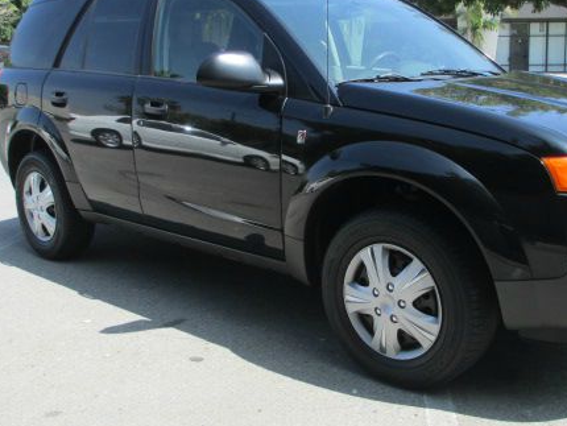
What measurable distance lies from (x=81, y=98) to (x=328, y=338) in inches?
85.5

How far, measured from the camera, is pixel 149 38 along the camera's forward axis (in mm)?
4531

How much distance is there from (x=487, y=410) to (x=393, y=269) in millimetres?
703

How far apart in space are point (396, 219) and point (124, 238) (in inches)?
138

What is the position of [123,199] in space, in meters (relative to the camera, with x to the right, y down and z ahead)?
(-0.96, -0.08, 4.74)

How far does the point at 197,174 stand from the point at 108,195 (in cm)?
96

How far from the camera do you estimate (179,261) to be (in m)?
5.62

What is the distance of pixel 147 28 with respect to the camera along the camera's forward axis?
15.0 ft

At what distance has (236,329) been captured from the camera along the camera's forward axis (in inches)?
169

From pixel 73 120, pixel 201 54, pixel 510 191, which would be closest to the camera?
pixel 510 191

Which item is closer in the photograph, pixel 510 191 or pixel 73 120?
pixel 510 191

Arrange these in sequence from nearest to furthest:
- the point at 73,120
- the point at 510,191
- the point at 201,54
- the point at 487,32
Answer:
the point at 510,191, the point at 201,54, the point at 73,120, the point at 487,32

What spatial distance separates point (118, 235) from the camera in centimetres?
639

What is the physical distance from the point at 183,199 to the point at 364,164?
129 cm

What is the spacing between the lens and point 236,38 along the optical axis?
4050mm

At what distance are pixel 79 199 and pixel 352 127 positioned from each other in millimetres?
2378

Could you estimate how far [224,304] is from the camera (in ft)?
15.4

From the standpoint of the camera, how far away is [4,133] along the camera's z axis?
5.78 metres

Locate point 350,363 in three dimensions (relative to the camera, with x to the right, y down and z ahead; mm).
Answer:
(321, 721, 3767)

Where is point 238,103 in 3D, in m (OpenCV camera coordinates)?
(-0.23, -0.54, 3.88)

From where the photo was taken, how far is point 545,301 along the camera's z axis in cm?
295

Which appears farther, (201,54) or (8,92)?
(8,92)

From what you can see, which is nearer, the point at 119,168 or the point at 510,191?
the point at 510,191
